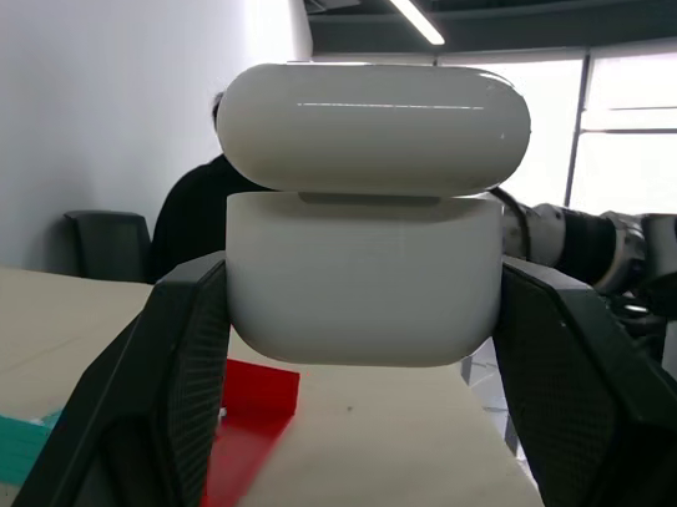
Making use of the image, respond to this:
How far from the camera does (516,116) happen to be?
0.074 m

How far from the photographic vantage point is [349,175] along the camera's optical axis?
77mm

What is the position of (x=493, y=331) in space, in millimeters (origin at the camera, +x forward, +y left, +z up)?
(88, -27, -14)

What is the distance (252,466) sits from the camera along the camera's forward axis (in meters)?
0.301

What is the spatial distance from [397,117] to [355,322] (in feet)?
0.116

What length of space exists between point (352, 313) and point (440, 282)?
16 mm

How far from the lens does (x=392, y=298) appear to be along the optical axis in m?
0.086

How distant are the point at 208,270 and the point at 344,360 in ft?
0.096

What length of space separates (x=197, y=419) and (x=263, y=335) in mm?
20

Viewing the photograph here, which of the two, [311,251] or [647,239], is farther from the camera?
[647,239]

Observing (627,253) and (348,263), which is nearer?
(348,263)

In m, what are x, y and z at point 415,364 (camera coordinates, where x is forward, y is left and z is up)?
(0.090, -0.014, -0.020)

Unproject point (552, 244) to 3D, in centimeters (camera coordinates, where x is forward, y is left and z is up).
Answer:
(35.6, -15.4, 0.6)

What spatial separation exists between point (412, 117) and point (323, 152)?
0.014 meters

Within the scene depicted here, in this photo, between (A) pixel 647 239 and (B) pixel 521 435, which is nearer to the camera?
(B) pixel 521 435

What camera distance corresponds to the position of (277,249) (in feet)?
0.279

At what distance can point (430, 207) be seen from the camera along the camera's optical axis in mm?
86

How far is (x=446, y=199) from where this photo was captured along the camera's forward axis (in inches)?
3.41

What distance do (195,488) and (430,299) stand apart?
47 millimetres

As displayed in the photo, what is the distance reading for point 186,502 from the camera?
0.221 feet

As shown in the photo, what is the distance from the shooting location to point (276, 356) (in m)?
0.091
